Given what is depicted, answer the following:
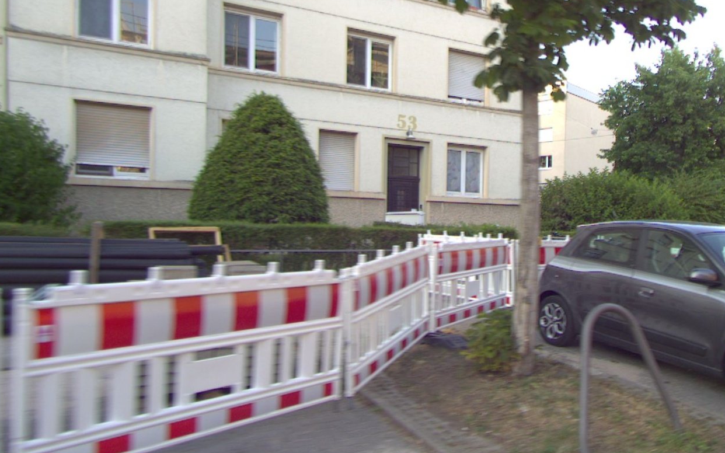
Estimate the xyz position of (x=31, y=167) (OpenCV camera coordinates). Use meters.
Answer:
(-5.86, -1.00, 10.90)

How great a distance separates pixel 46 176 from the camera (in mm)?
11290

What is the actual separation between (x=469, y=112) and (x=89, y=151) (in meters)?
11.2

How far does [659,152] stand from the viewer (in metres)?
30.0

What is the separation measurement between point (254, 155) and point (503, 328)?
687cm

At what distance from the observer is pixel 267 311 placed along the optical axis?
4.01 metres

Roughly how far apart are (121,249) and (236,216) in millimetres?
3693

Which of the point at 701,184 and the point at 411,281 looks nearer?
the point at 411,281

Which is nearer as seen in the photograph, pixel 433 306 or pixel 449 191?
pixel 433 306

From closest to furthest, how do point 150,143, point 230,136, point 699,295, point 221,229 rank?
point 699,295 < point 221,229 < point 230,136 < point 150,143

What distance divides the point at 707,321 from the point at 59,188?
1319 cm

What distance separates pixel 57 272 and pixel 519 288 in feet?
16.9

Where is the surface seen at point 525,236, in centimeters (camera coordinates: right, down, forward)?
(139, 8, 477)

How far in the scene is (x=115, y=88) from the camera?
1407 cm

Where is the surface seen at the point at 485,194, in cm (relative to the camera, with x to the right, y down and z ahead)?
(418, -103, 1916)

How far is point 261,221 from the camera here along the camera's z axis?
9.23 meters

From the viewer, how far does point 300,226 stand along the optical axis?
946cm

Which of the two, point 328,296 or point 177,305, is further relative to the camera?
point 328,296

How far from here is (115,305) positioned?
334 cm

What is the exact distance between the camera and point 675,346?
5287 mm

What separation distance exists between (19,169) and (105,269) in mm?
5241

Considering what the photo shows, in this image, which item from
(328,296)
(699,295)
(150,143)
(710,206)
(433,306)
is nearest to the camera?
(328,296)

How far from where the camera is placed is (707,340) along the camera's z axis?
16.3 feet
